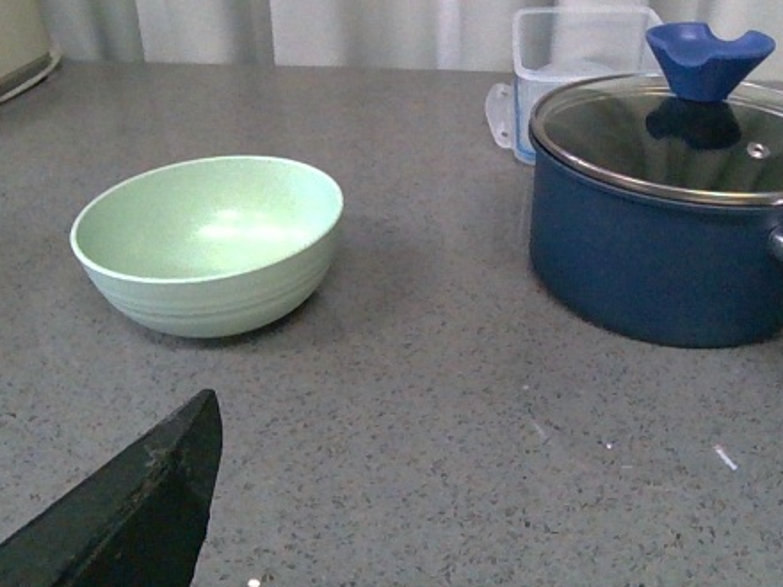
Give the lateral move that would center the gripper on the dark navy pot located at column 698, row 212. (Unit: inches) Right by 4.2 inches
How far the fingers are from the green bowl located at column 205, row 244? (Unit: inches) About 13.8 inches
Distance from the jaw tips to the dark navy pot along the approach axis? (Unit: inches) About 8.1 inches
